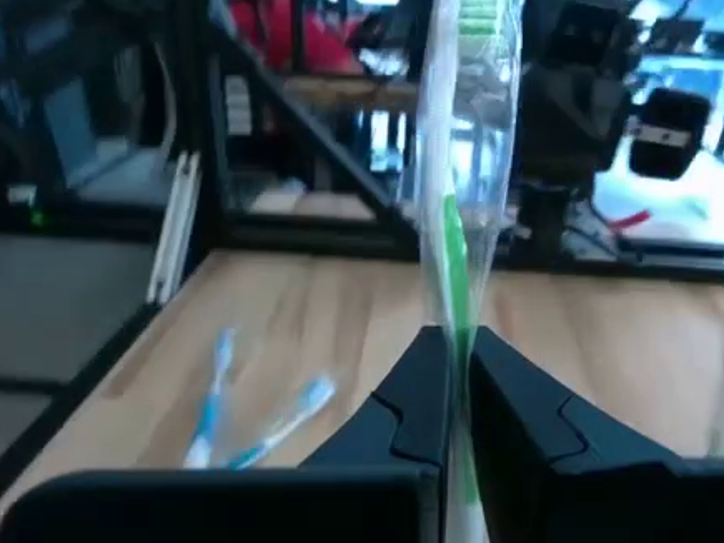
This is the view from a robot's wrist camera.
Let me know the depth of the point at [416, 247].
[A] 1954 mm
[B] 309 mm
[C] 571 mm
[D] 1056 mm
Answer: [C] 571 mm
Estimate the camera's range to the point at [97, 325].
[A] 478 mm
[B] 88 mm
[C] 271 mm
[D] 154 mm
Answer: [A] 478 mm
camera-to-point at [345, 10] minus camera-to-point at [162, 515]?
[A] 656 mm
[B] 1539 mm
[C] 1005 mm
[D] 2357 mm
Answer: [B] 1539 mm
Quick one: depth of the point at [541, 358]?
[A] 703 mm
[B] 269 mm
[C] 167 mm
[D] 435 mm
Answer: [D] 435 mm
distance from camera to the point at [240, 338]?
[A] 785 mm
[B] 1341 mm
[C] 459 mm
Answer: [C] 459 mm
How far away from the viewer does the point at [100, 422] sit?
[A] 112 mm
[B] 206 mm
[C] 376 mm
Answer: [C] 376 mm
